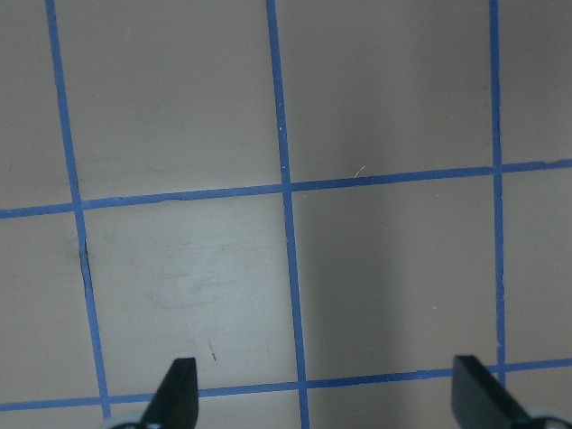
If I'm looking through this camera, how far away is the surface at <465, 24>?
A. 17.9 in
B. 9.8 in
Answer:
A.
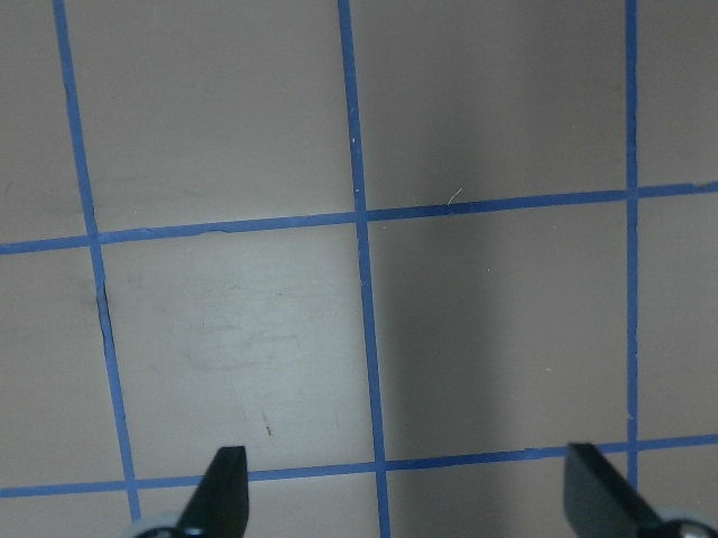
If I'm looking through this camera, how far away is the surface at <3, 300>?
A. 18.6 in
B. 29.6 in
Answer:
A.
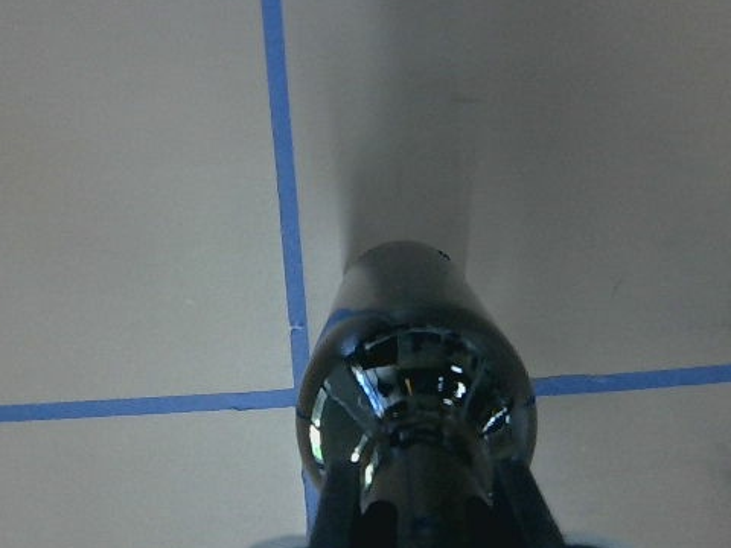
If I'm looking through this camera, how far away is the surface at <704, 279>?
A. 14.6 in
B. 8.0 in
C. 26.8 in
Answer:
A.
